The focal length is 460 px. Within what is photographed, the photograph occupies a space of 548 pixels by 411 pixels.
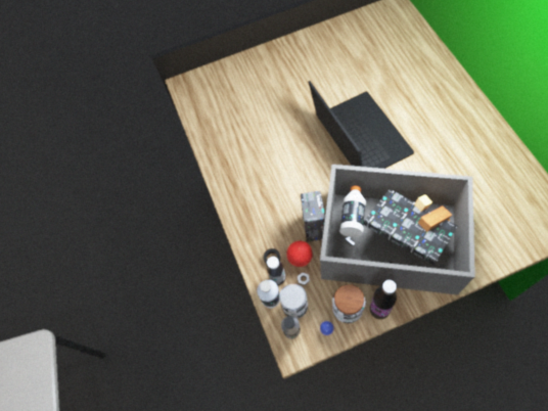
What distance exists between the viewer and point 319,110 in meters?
1.541

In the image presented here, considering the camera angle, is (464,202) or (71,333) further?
(71,333)

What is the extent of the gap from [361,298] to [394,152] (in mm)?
549

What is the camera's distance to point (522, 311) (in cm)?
196.2

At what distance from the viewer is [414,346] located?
1.948 m

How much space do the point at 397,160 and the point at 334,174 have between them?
0.985 ft

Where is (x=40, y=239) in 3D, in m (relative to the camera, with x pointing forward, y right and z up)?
(2.384, -1.187, -0.175)

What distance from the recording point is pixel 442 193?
4.499 feet

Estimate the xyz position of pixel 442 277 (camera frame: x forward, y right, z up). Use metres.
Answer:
(1.193, 0.447, -0.191)

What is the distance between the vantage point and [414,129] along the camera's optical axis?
5.162 ft

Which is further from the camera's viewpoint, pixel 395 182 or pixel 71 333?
pixel 71 333

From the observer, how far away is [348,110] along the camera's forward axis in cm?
162.1

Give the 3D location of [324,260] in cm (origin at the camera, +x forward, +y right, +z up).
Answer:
(121.8, 13.6, -14.6)

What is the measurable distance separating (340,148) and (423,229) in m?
0.419

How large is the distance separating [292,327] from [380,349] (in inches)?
35.28

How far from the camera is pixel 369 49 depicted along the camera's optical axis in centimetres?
175.5

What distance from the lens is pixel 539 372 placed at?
1.845 metres

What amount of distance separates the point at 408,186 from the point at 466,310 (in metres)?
0.931

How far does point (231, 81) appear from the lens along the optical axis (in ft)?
5.758

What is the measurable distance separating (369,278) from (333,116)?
499 mm
